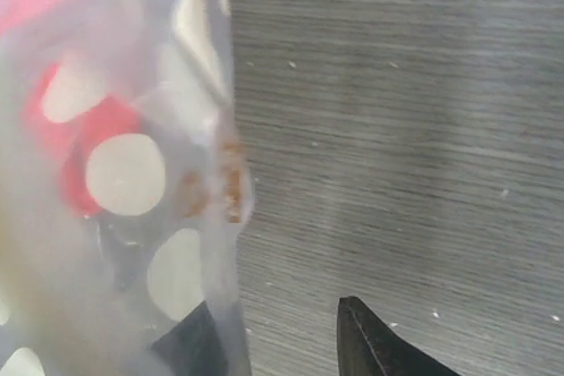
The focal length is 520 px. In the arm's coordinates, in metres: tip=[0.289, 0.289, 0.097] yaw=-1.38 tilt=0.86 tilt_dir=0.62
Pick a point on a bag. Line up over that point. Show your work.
Bag: pixel (126, 173)
Going straight down, the gripper lands at: (368, 266)
Offset right in the picture ≈ -0.120 m
Offset up in the picture ≈ 0.041 m
Picture right, in the arm's axes = (cos(yaw), sin(yaw)) = (cos(-1.38), sin(-1.38)) = (0.190, -0.982)
Picture up, in the arm's axes = (-sin(yaw), cos(yaw)) = (0.982, 0.190)
Move = offset right × picture right + offset up × picture up = -0.120 × (0.190, -0.982) + 0.041 × (0.982, 0.190) = (0.017, 0.126) m
Goal = tip + move = (0.289, 0.289) + (0.017, 0.126) = (0.306, 0.415) m
Distance to move = √(0.017² + 0.126²) = 0.127 m
Lined up already (within 0.02 m)? 0.127 ≥ 0.02, so no
